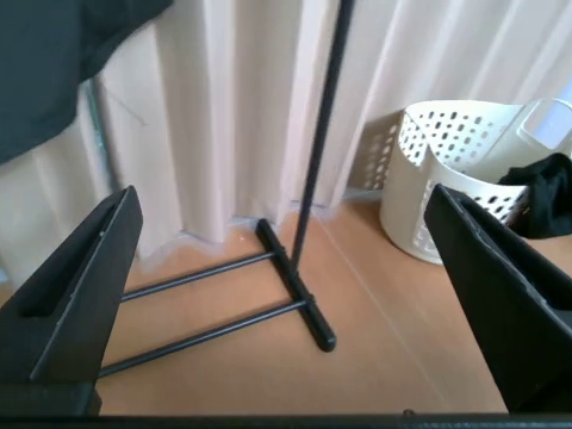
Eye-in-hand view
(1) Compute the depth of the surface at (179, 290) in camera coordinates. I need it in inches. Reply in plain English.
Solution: The surface at (179, 290) has a depth from the camera of 38.4 inches.
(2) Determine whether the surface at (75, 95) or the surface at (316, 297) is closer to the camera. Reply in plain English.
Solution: Out of the surface at (75, 95) and the surface at (316, 297), closest to the camera is the surface at (75, 95).
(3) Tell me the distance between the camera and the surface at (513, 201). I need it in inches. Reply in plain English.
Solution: The camera sees the surface at (513, 201) at a depth of 35.9 inches.
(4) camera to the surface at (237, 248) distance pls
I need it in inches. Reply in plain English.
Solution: From the viewpoint of this photo, the surface at (237, 248) is 43.4 inches away.
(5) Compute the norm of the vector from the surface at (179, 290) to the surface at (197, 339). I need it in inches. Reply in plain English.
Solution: The straight-line distance between the surface at (179, 290) and the surface at (197, 339) is 6.0 inches.
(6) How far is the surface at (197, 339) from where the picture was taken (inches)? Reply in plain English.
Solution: The depth of the surface at (197, 339) is 34.4 inches.
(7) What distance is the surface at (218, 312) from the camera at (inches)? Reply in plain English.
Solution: The camera sees the surface at (218, 312) at a depth of 37.0 inches.
